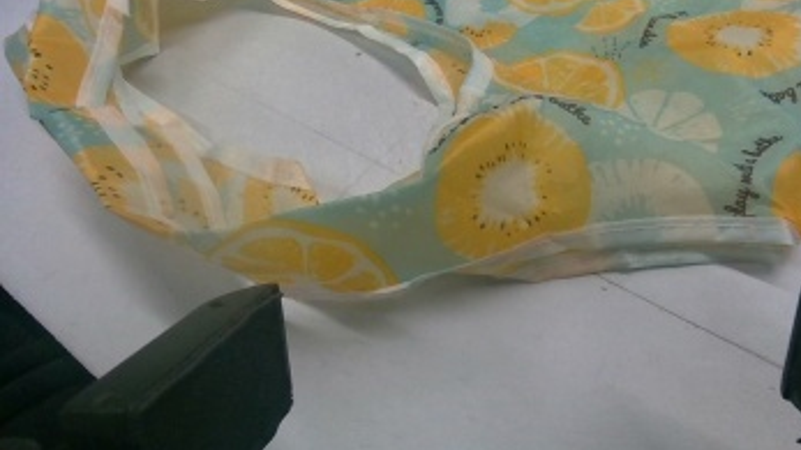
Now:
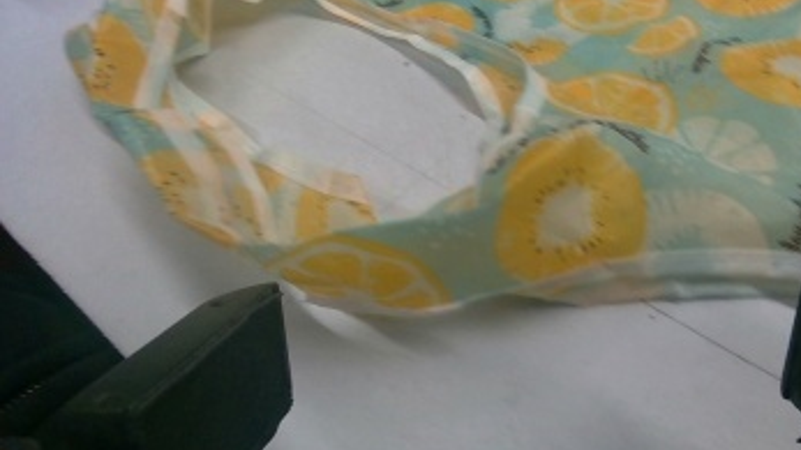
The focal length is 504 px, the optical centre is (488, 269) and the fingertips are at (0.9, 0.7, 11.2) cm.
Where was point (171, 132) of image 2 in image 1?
[109, 129]
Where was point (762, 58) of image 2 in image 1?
[708, 30]
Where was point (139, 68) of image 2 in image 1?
[81, 67]
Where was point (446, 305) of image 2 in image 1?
[393, 286]
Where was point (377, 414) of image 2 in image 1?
[332, 399]
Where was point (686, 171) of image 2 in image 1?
[629, 142]
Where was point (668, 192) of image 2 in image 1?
[611, 163]
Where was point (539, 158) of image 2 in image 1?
[477, 133]
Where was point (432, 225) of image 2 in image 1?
[369, 203]
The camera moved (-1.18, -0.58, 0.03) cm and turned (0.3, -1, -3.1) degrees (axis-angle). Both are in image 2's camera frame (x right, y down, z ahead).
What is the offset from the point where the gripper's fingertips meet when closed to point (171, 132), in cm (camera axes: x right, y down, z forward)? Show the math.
In image 1: (109, 129)
Lens distortion: small
Without the rotation = (109, 129) rotated by (-0.3, 1, 3.1) degrees = (131, 114)
Disparity in x = 131 - 171 = -40 px
Pixels from centre = 131 - 488 = -357 px
Depth = (focal length × move right - pixels from centre × move ahead) / disparity = (504 × (-1.18) - (-357) × 0.03) / (-40) = (-594.72 - (-10.71)) / (-40) = -584.01 / (-40) = 14.6 cm
Right of the camera = (x - centre x) × depth / focal length = (171 - 488) × 14.6 / 504 = -9.2 cm
Down from the camera = (y - centre y) × depth / focal length = (132 - 269) × 14.6 / 504 = -4.0 cm
Offset = (right, down, depth) - fingertips = (-9.2, -4.0, 14.6) - (0.9, 0.7, 11.2) = (-10.1, -4.7, 3.4) cm
Between the fingers? no
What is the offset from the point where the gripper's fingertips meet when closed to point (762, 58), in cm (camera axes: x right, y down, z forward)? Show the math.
In image 1: (708, 30)
Lens distortion: small
Without the rotation = (708, 30) rotated by (-0.3, 1, 3.1) degrees = (731, 44)
Disparity in x = 731 - 762 = -31 px
Pixels from centre = 731 - 488 = 243 px
Depth = (focal length × move right - pixels from centre × move ahead) / disparity = (504 × (-1.18) - 243 × 0.03) / (-31) = (-594.72 - 7.29) / (-31) = -602.01 / (-31) = 19.4 cm
Right of the camera ≈ 10.7 cm
Down from the camera ≈ -8.2 cm
Offset = (right, down, depth) - fingertips = (10.7, -8.2, 19.4) - (0.9, 0.7, 11.2) = (9.8, -8.9, 8.2) cm
Between the fingers? no
